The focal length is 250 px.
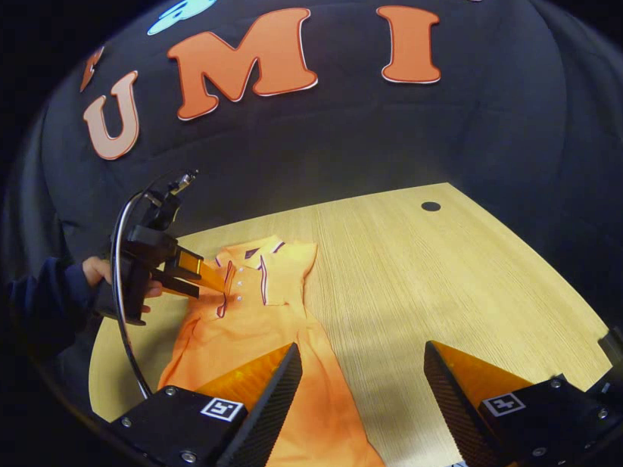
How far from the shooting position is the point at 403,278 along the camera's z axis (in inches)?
15.08

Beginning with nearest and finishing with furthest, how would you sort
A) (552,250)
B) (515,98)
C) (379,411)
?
(379,411), (515,98), (552,250)

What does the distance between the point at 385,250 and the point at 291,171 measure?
34.4 cm

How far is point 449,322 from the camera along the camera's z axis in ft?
0.93

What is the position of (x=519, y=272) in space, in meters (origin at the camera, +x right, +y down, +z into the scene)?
(0.368, 0.075, 0.311)

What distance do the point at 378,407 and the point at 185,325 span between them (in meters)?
0.35

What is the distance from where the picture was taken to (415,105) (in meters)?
0.49

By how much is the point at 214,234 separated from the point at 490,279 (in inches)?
27.50

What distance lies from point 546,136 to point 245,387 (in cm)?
95.8

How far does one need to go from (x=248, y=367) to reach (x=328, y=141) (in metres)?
0.58

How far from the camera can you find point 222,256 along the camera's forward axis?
0.54 meters

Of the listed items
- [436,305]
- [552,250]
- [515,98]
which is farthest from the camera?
[552,250]

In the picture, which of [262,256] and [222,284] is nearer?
[222,284]

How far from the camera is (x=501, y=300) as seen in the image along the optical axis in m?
0.28

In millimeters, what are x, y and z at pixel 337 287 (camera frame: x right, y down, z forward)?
(42, 105, 402)

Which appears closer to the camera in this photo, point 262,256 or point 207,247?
point 262,256

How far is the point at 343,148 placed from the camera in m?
0.58

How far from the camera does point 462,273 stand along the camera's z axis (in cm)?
35.5

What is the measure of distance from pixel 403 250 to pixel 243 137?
0.48 m

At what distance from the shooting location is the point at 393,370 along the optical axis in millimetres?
248

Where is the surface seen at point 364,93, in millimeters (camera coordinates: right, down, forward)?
(106, -378, 476)

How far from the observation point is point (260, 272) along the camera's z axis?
47.0 centimetres

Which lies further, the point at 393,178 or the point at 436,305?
the point at 393,178
